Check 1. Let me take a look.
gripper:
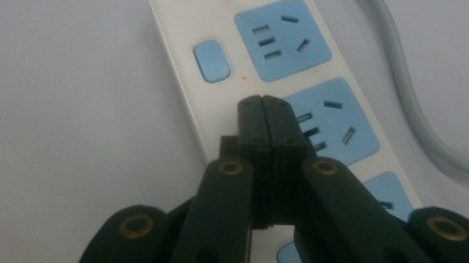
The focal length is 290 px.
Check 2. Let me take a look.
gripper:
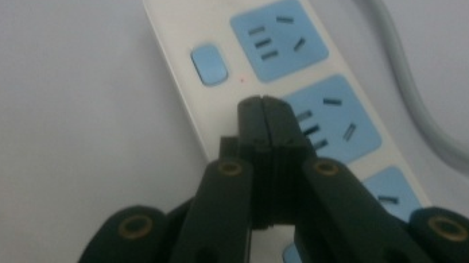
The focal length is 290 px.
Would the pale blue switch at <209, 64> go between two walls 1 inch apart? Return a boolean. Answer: True
